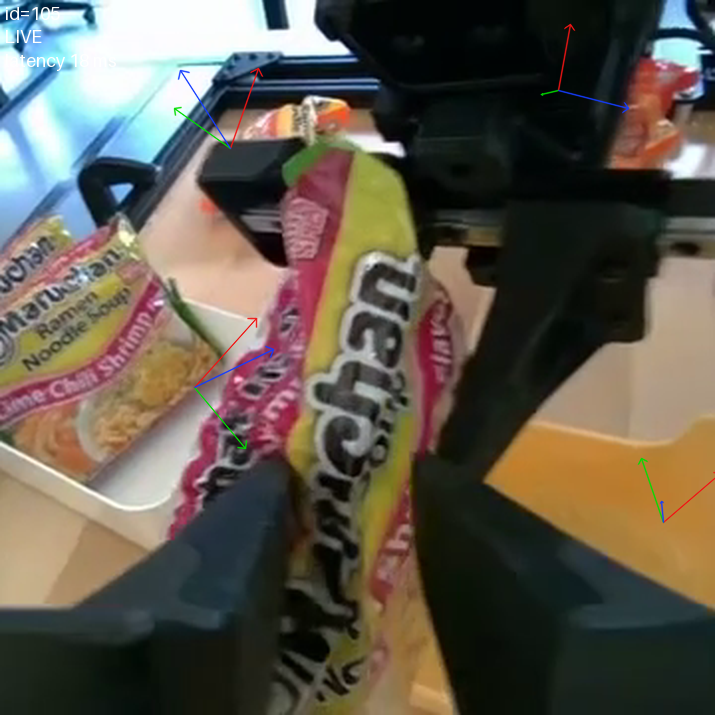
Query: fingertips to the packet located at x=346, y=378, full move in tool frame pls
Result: Left: 1 mm, then up: 17 mm, then forward: 1 mm
